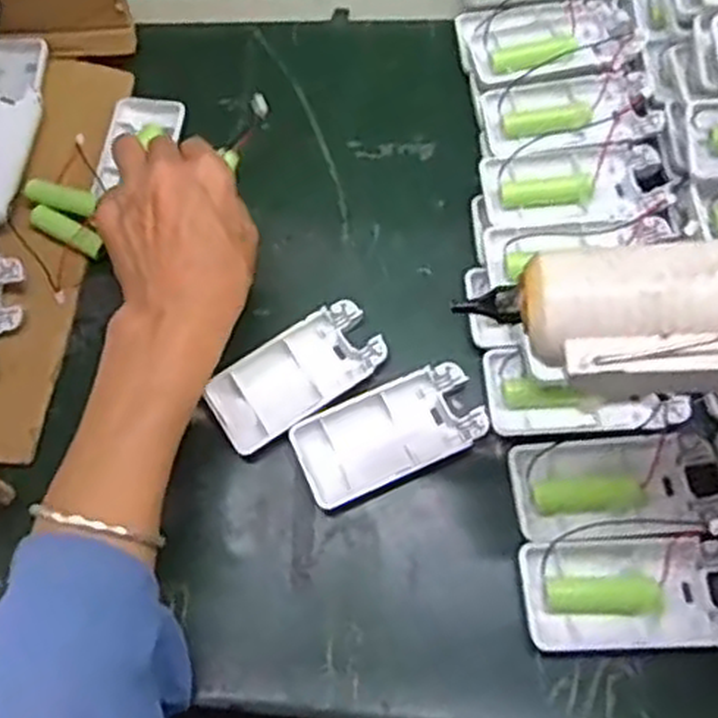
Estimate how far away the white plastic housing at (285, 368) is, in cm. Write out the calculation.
Endpoints: (226, 439), (383, 338)
Real size ≈ 10.0 cm
Apparent size = √((383 − 226)² + (439 − 338)²) = 187 px
Focal length ≈ 840 px
Distance = focal length × real size / apparent size = 840 × 10.0 / 187 = 44.9 cm
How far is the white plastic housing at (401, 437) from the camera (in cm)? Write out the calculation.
Endpoints: (309, 488), (484, 407)
Real size ≈ 9.9 cm
Apparent size = √((484 − 309)² + (488 − 407)²) = 193 px
Distance = focal length × real size / apparent size = 840 × 9.9 / 193 = 43.1 cm
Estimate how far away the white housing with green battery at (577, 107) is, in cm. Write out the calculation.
Endpoints: (478, 124), (649, 101)
Real size ≈ 10.1 cm
Apparent size = √((649 − 478)² + (124 − 101)²) = 173 px
Distance = focal length × real size / apparent size = 840 × 10.1 / 173 = 49.0 cm
